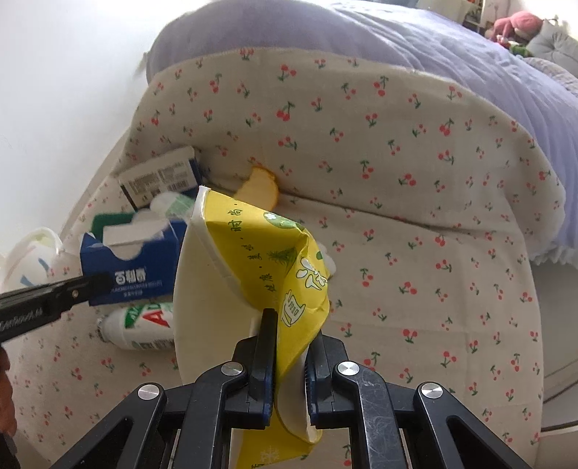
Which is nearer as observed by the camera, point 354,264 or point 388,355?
point 388,355

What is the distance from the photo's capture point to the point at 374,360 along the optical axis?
18.4cm

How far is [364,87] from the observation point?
7.50 inches

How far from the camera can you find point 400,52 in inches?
8.33

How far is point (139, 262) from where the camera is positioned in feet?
0.618

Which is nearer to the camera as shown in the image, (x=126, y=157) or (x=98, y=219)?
(x=98, y=219)

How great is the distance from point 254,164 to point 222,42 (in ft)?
0.444

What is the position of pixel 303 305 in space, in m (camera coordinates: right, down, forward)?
(0.005, 0.023, 0.081)

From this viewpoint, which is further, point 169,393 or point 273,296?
point 273,296

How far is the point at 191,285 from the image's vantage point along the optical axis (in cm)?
10.4

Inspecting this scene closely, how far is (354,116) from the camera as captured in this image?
20.3 centimetres

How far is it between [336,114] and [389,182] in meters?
0.081

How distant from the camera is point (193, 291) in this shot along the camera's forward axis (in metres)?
0.105

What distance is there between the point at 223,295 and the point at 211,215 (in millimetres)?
34

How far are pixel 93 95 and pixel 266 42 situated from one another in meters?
0.894

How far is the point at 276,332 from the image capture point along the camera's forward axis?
0.305ft

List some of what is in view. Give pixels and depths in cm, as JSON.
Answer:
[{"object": "lavender quilt", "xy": [454, 60], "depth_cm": 25.8}]

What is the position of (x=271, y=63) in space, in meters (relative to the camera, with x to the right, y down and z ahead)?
(-0.016, -0.150, 0.192)
